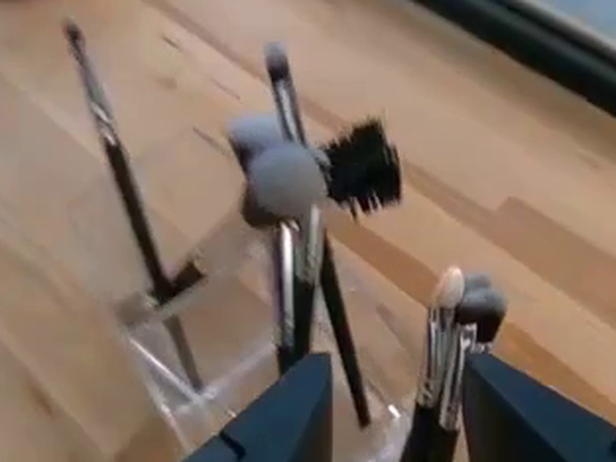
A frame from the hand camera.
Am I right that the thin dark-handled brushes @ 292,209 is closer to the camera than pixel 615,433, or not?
No
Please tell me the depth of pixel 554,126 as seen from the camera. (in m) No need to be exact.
0.31 meters
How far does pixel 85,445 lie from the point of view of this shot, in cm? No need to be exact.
26 centimeters
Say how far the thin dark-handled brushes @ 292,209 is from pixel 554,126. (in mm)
200 millimeters
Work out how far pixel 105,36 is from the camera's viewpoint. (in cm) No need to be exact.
37 centimeters
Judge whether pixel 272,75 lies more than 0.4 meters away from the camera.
No
